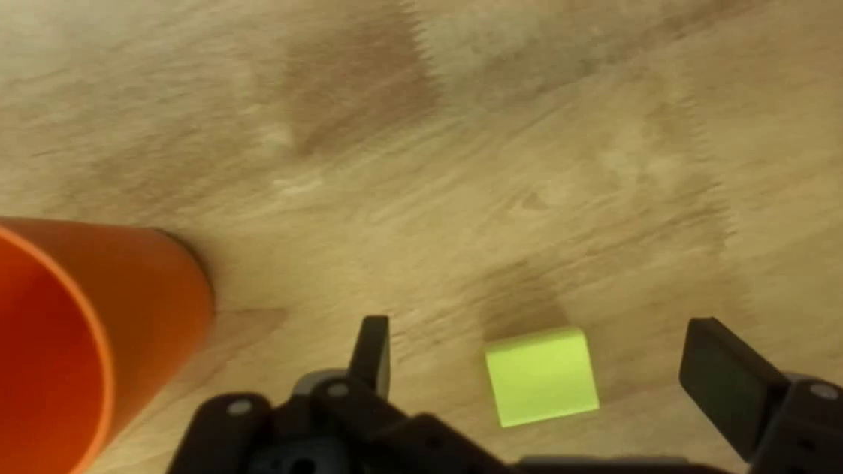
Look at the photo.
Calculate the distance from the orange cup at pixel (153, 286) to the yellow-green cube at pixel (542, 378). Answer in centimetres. 12.6 cm
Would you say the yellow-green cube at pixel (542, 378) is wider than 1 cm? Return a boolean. true
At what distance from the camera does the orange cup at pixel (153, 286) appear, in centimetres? 16.5 cm
